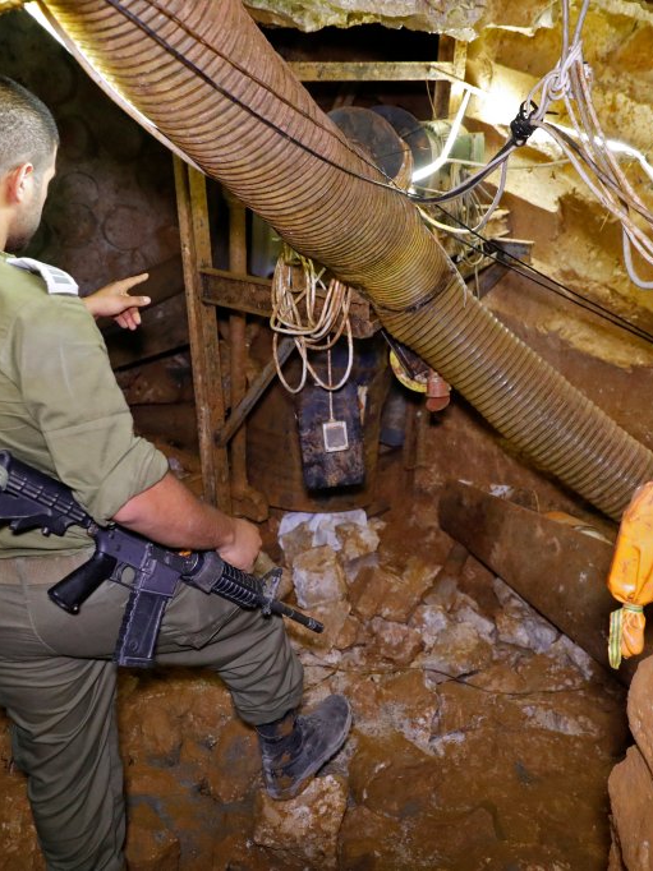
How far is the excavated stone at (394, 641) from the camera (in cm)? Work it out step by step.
Opposite edges: (368, 629), (423, 646)
Physical size ~ 32.9 cm
Apparent size = sqrt((423 - 368)**2 + (646 - 629)**2) = 58 px
Focal length ~ 690 px
Depth = focal length * physical size / apparent size = 690 * 32.9 / 58 = 391.4 cm
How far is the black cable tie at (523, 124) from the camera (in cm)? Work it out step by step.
Opposite edges: (536, 103), (513, 145)
Physical size ~ 13.9 cm
Apparent size = sqrt((536 - 513)**2 + (145 - 103)**2) = 48 px
Depth = focal length * physical size / apparent size = 690 * 13.9 / 48 = 199.8 cm
